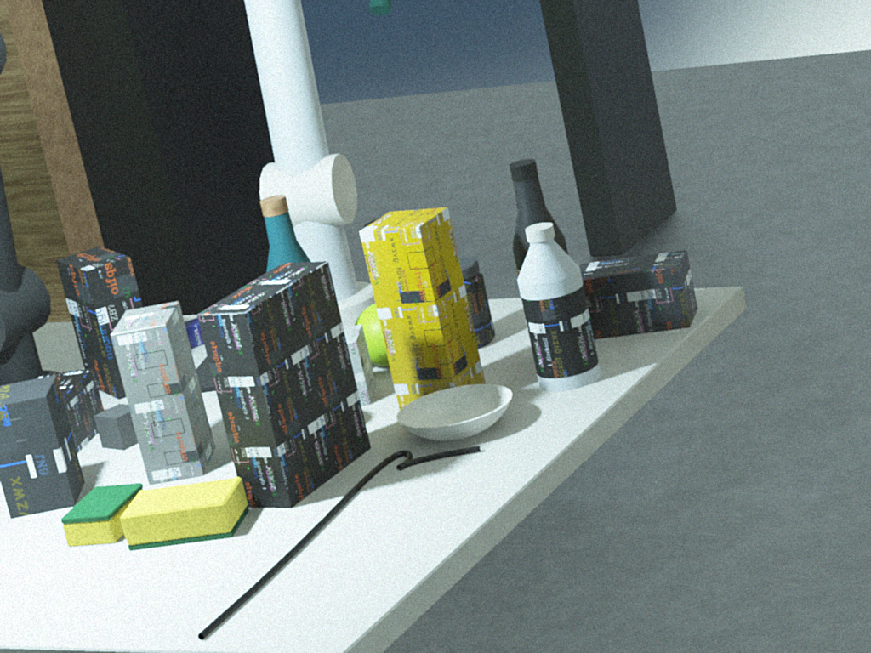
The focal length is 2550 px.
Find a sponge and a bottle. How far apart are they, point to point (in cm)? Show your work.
Sponge: pixel (185, 513), depth ~ 254.2 cm
Bottle: pixel (556, 315), depth ~ 273.9 cm
Offset across the image ~ 42.9 cm
Depth offset = 273.9 - 254.2 = 19.7 cm
Distance = sqrt(offset across the image**2 + depth offset**2) = sqrt(42.9**2 + 19.7**2) = 47.2 cm
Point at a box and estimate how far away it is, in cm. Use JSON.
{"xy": [163, 393], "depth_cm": 271.9}
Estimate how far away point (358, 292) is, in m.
3.194
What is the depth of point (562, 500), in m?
4.352
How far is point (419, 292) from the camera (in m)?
2.746
